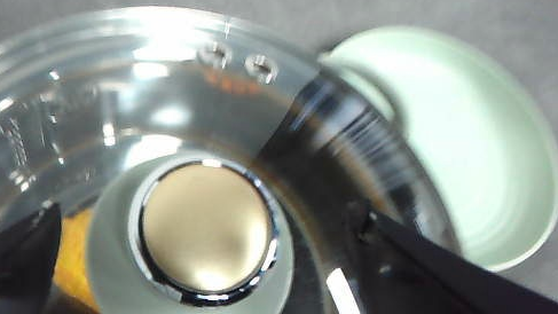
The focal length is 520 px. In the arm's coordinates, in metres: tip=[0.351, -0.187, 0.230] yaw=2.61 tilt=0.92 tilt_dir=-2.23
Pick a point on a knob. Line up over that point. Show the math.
Knob: pixel (206, 233)
Going straight down, the gripper lands at: (190, 247)
Gap right in the picture ≈ 0.006 m
Gap up in the picture ≈ 0.004 m
Picture right, in the arm's axes = (cos(yaw), sin(yaw)) = (cos(2.61), sin(2.61)) = (-0.862, 0.507)
Picture up, in the arm's axes = (-sin(yaw), cos(yaw)) = (-0.507, -0.862)
Move = gap right × picture right + gap up × picture up = 0.006 × (-0.862, 0.507) + 0.004 × (-0.507, -0.862) = (-0.007, 0.000) m
Goal = tip + move = (0.351, -0.187) + (-0.007, 0.000) = (0.344, -0.187) m
Length of the move = √((-0.007)² + 0.000²) = 0.007 m
Lined up before the move (within 0.02 m)? 0.007 < 0.02, so yes
